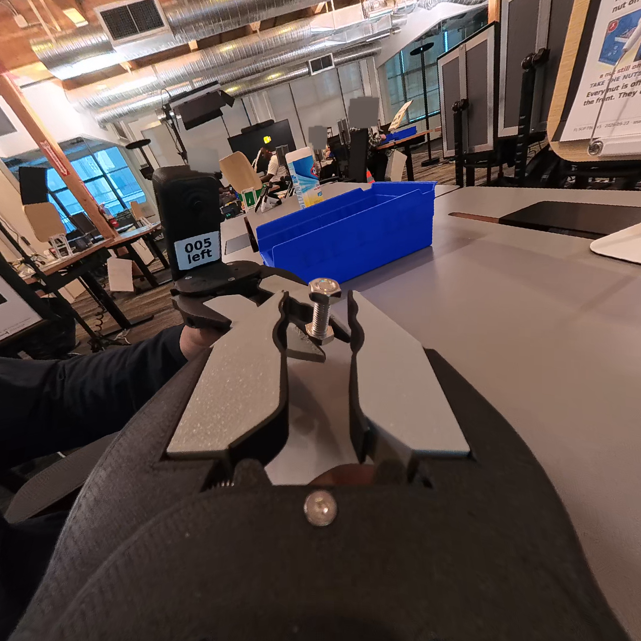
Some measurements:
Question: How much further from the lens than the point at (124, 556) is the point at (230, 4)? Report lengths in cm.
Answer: About 316.2 cm.

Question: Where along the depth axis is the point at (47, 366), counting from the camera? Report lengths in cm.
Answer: About 33.4 cm.

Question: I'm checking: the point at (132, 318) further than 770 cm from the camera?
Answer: Nope.

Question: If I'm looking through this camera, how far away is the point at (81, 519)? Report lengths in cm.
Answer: About 5.1 cm.

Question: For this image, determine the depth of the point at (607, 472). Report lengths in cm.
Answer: About 15.7 cm.

